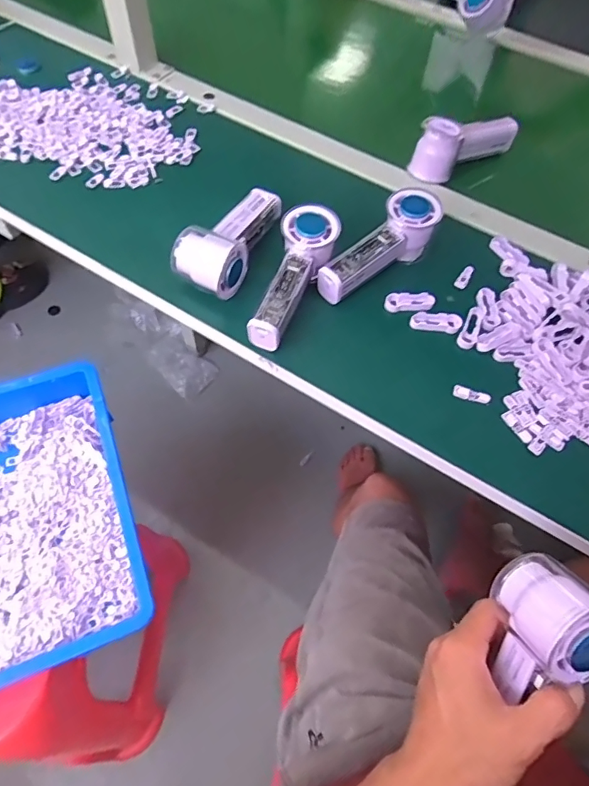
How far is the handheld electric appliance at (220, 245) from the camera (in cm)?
52.1
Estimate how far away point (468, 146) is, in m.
0.595
